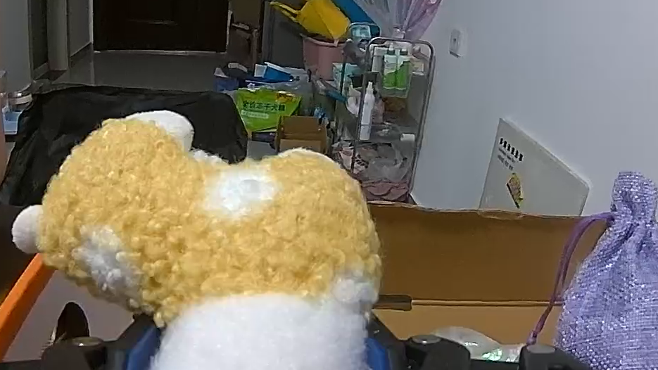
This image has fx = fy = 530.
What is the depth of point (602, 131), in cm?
89.3
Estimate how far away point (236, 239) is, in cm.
12.5
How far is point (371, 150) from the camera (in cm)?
197.1
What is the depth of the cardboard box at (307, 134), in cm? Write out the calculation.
Physical size ≈ 19.4 cm
Opposite edges: (277, 133), (326, 135)
Size in the image = √((326 − 277)² + (135 − 133)²) = 49 px
Distance from the camera = focal length × physical size / size in the image = 530 × 19.4 / 49 = 209.8 cm
